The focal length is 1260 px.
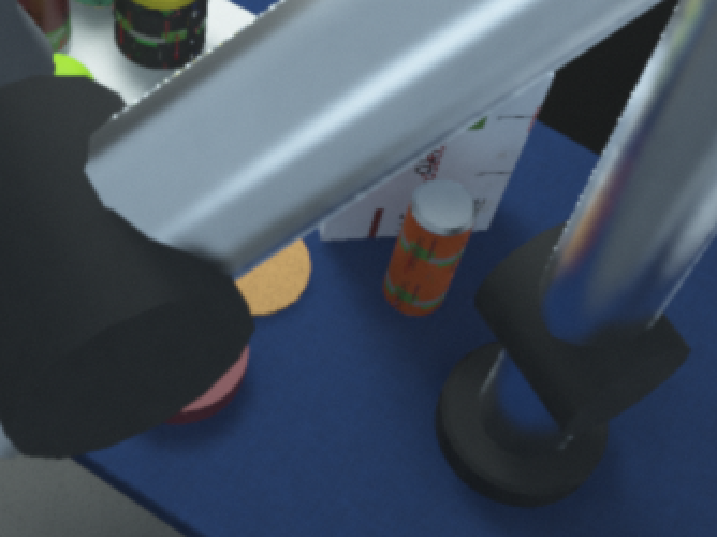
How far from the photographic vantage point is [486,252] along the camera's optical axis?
1125 millimetres

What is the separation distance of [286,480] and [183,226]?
0.553 metres

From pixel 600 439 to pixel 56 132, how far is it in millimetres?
641

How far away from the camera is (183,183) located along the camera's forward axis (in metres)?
0.455

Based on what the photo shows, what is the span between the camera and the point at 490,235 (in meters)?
1.135

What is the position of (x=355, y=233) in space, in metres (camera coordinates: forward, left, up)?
(1.103, 0.003, 0.031)

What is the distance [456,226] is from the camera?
969mm

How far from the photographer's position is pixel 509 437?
0.966 metres

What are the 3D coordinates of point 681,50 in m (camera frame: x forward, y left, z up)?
(0.621, -0.158, 0.106)

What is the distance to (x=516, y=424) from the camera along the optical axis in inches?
37.30

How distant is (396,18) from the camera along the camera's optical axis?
44.5 centimetres

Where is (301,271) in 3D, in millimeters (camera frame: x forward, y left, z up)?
(1077, 49, -3)

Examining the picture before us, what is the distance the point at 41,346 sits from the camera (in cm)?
43.5

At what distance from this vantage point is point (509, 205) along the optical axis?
115.7 cm
